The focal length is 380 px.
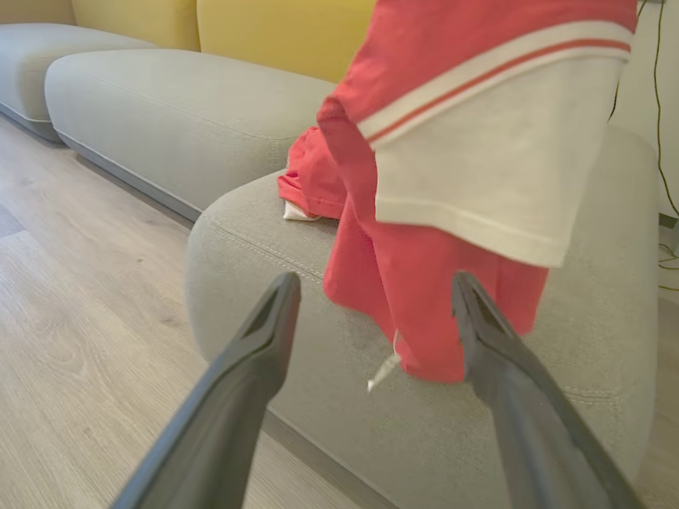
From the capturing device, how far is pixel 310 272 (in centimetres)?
39.9

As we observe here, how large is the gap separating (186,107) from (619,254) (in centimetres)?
89.1

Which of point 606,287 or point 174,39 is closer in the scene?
point 606,287

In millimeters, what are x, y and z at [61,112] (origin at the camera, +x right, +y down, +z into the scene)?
(-900, -462, 1297)

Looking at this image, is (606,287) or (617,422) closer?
(617,422)

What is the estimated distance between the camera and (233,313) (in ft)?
1.552

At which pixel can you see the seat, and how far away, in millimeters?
(240, 280), 450 millimeters

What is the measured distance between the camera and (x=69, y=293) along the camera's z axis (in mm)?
870

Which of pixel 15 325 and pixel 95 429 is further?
pixel 15 325

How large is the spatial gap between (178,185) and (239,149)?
0.277 meters

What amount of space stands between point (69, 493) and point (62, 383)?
0.202 meters

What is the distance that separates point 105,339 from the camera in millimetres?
766

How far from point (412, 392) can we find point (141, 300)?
27.76 inches

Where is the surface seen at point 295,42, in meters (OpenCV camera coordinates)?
(-0.151, -0.726, 1.289)

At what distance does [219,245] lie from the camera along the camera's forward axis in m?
0.473

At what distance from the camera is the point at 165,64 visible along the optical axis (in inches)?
46.69

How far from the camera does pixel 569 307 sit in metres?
0.336

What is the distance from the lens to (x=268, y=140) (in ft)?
2.495
